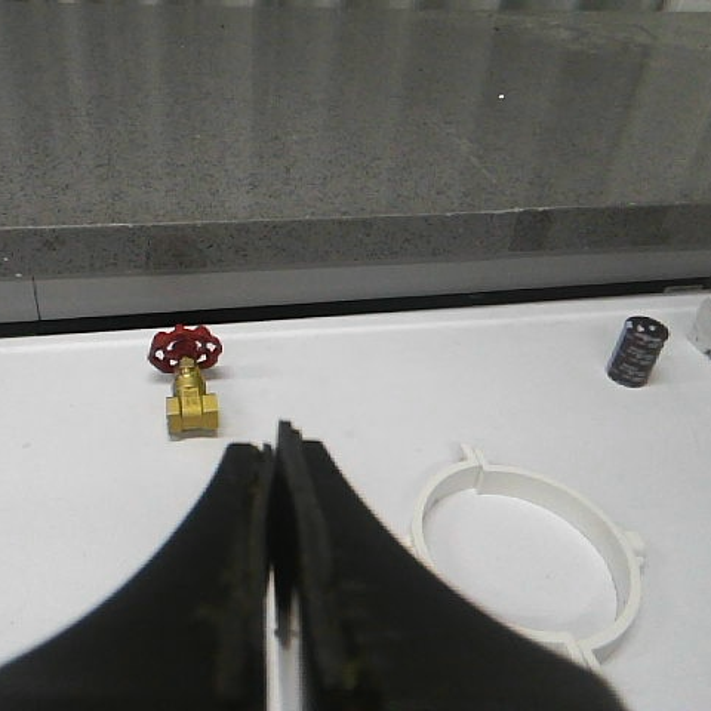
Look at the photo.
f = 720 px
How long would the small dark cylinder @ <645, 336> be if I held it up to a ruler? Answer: 5.2cm.
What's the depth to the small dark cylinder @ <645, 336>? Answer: 51.1cm.
